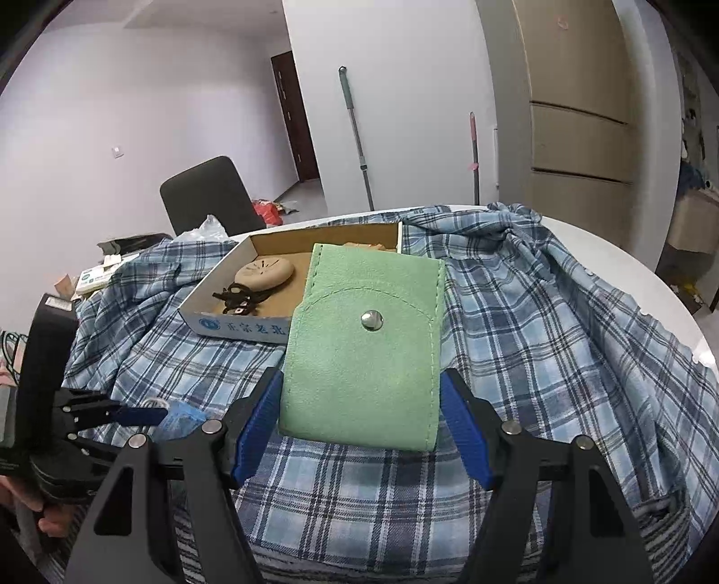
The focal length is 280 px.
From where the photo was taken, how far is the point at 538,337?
20.7 centimetres

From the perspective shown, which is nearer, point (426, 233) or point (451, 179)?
point (426, 233)

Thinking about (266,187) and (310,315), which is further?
(266,187)

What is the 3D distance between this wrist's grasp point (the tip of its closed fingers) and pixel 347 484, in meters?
0.086

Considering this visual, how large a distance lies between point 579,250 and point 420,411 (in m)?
0.382

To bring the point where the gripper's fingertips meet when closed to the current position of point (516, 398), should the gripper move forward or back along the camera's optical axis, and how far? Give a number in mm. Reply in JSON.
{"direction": "forward", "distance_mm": 44}

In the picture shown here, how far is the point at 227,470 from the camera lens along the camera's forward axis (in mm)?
60

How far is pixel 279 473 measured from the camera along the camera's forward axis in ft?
0.524

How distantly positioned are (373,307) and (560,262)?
21.9 centimetres

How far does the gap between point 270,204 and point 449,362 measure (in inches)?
101.65

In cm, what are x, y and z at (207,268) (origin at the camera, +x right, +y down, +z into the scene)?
(-23.7, -4.9, 38.7)

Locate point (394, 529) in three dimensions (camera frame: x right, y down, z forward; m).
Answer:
(0.021, 0.135, 0.120)

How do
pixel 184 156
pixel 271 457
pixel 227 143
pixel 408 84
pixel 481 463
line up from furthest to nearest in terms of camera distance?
pixel 227 143
pixel 184 156
pixel 408 84
pixel 271 457
pixel 481 463

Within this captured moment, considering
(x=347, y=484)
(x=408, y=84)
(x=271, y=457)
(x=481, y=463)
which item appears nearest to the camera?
(x=481, y=463)

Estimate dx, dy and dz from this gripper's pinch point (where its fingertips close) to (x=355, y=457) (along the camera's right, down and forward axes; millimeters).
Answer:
(-3, 70, 36)

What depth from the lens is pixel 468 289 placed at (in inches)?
11.18

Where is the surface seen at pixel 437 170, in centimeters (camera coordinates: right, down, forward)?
(39.9, -66.0, 125.3)

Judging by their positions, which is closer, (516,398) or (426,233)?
(516,398)

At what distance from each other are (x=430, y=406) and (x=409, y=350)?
27 millimetres

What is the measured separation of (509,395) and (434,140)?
4.361 ft

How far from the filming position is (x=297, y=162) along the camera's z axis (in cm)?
379.7

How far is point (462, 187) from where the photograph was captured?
1280mm

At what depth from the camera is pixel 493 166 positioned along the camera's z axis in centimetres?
117.3

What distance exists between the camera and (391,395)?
0.112 meters

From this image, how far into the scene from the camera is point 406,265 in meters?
0.136

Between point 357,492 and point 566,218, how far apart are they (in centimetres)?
112.9

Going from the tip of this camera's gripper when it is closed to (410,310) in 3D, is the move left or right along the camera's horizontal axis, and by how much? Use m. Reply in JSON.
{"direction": "right", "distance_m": 0.023}
